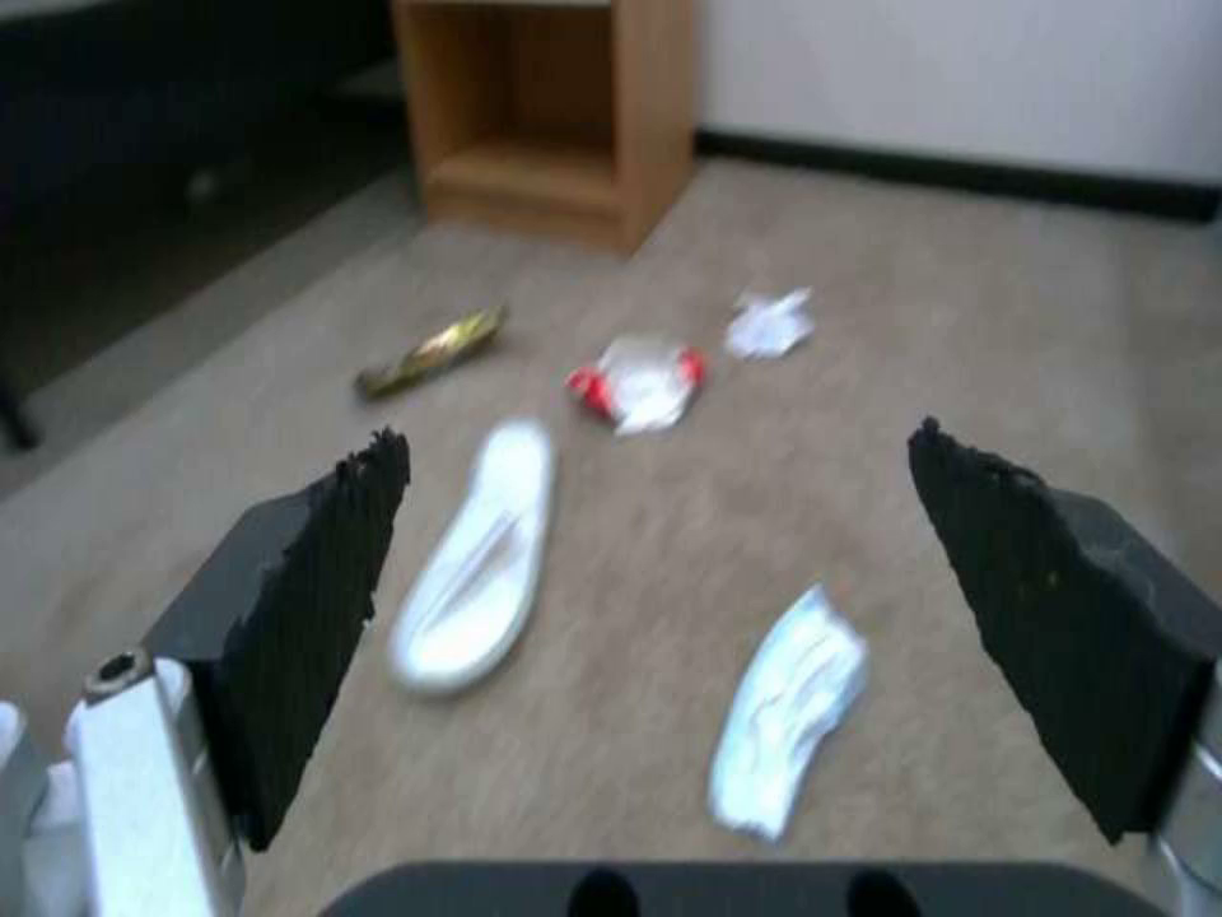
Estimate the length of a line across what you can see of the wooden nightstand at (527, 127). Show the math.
True size ≈ 49.5 cm
Edge pixels: (410, 127), (694, 127)
Size in pixels = 694 - 410 = 284 px
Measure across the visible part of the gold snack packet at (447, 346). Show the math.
True size ≈ 18.7 cm
Edge pixels: (362, 392), (504, 316)
Size in pixels = √((504 - 362)² + (392 - 316)²) = 161 px
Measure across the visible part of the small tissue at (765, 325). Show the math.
True size ≈ 11.2 cm
Edge pixels: (726, 331), (811, 319)
Size in pixels = √((811 - 726)² + (331 - 319)²) = 86 px
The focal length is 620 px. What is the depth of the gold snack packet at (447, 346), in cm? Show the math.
Depth = focal length · true size / size in pixels = 620 · 18.7 / 161 = 72.0 cm
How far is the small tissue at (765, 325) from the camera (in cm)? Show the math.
Depth = focal length · true size / size in pixels = 620 · 11.2 / 86 = 80.7 cm
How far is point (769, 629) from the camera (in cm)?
50.0
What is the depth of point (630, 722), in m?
0.453
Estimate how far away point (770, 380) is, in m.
0.731
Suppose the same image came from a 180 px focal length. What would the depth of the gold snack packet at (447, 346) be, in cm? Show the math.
Depth = focal length · true size / size in pixels = 180 · 18.7 / 161 = 20.9 cm
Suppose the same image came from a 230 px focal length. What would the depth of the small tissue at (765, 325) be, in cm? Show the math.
Depth = focal length · true size / size in pixels = 230 · 11.2 / 86 = 30.0 cm
